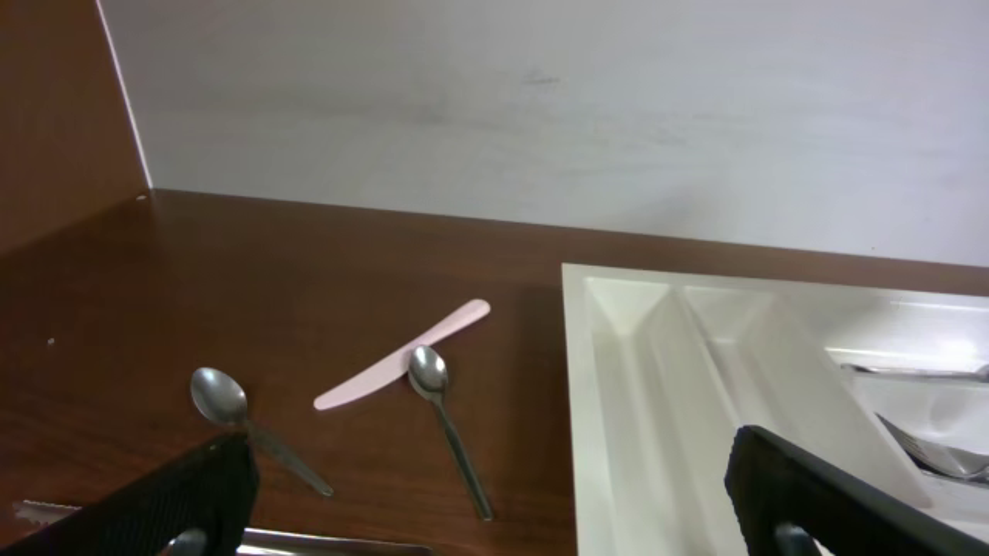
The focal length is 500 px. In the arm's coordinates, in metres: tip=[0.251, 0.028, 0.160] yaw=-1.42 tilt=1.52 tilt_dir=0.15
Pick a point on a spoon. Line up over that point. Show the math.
Spoon: at (218, 393)
Where the gripper would land: below the picture
Gap right in the picture ~ -0.170 m
Gap up in the picture ~ 0.177 m
Picture right, in the arm's axes = (cos(yaw), sin(yaw)) = (cos(-1.42), sin(-1.42)) = (0.150, -0.989)
Picture up, in the arm's axes = (-sin(yaw), cos(yaw)) = (0.989, 0.150)
Move = gap right * picture right + gap up * picture up = -0.170 * (0.150, -0.989) + 0.177 * (0.989, 0.150) = (0.150, 0.195) m
Goal = tip + move = (0.251, 0.028) + (0.150, 0.195) = (0.401, 0.223) m
Distance to move = sqrt(0.150**2 + 0.195**2) = 0.246 m
Lined up before the move (within 0.02 m)? 0.246 >= 0.02, so no
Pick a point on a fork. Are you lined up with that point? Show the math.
Fork: at (955, 462)
Where the gripper would land: below the picture
Gap right in the picture ~ 0.304 m
Gap up in the picture ~ 0.156 m
Picture right, in the arm's axes = (cos(yaw), sin(yaw)) = (cos(-1.42), sin(-1.42)) = (0.150, -0.989)
Picture up, in the arm's axes = (-sin(yaw), cos(yaw)) = (0.989, 0.150)
Move = gap right * picture right + gap up * picture up = 0.304 * (0.150, -0.989) + 0.156 * (0.989, 0.150) = (0.200, -0.277) m
Goal = tip + move = (0.251, 0.028) + (0.200, -0.277) = (0.451, -0.249) m
Distance to move = sqrt(0.200**2 + (-0.277)**2) = 0.342 m
Lined up (within 0.02 m)? 0.342 >= 0.02, so no
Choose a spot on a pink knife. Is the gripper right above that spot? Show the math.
Pink knife: at (379, 376)
Where the gripper would land: below the picture
Gap right in the picture ~ -0.076 m
Gap up in the picture ~ 0.217 m
Picture right, in the arm's axes = (cos(yaw), sin(yaw)) = (cos(-1.42), sin(-1.42)) = (0.150, -0.989)
Picture up, in the arm's axes = (-sin(yaw), cos(yaw)) = (0.989, 0.150)
Move = gap right * picture right + gap up * picture up = -0.076 * (0.150, -0.989) + 0.217 * (0.989, 0.150) = (0.203, 0.108) m
Goal = tip + move = (0.251, 0.028) + (0.203, 0.108) = (0.454, 0.136) m
Distance to move = sqrt(0.203**2 + 0.108**2) = 0.230 m
Lined up (within 0.02 m)? 0.230 >= 0.02, so no
